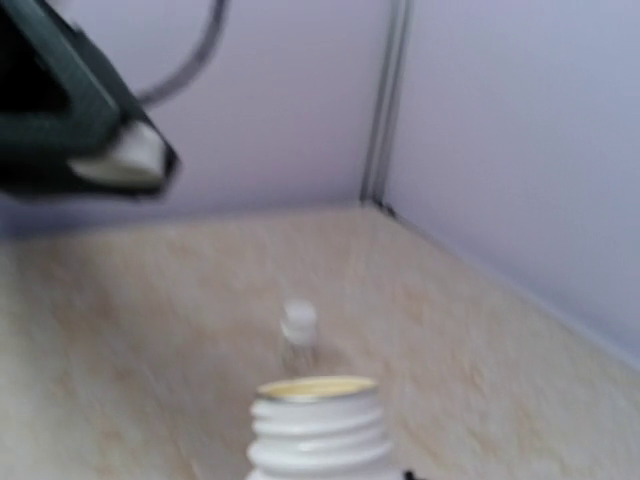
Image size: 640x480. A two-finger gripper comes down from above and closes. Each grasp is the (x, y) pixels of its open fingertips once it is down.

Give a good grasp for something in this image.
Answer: [[270, 337], [324, 345]]

